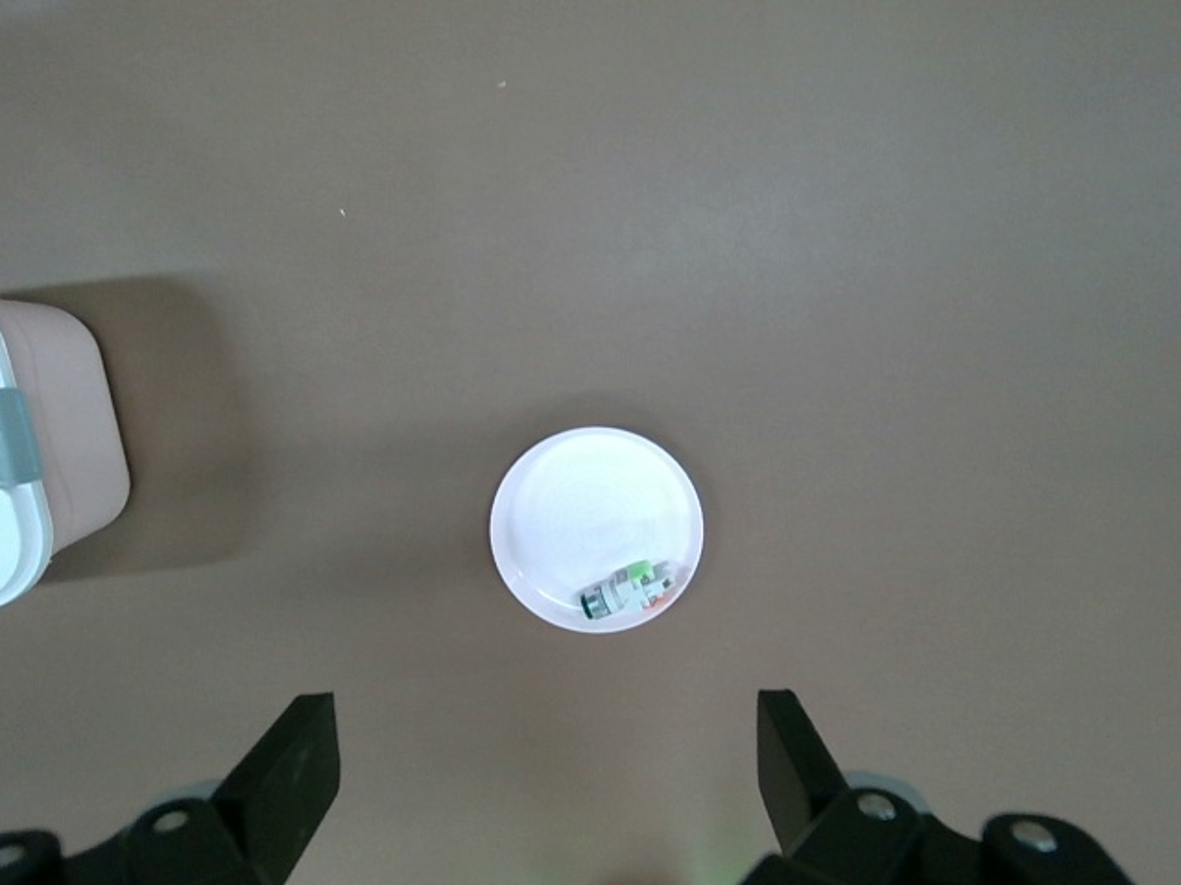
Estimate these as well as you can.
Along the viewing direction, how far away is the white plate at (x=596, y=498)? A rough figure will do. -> About 62 cm.
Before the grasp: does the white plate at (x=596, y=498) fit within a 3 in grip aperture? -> No.
